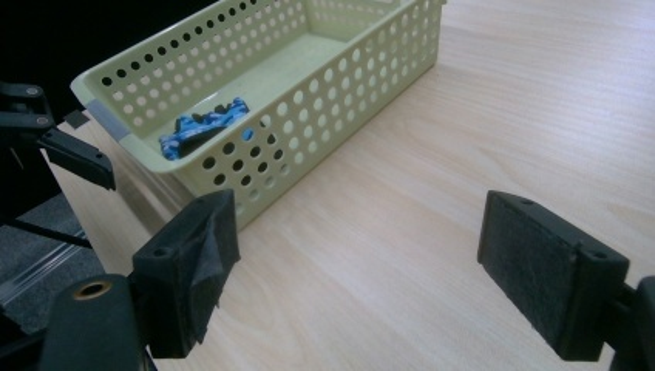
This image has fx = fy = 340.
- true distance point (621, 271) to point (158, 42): 38.5cm
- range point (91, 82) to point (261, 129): 20.6cm
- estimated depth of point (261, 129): 21.7cm
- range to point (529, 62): 31.7cm
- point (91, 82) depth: 30.8cm
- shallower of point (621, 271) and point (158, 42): point (621, 271)
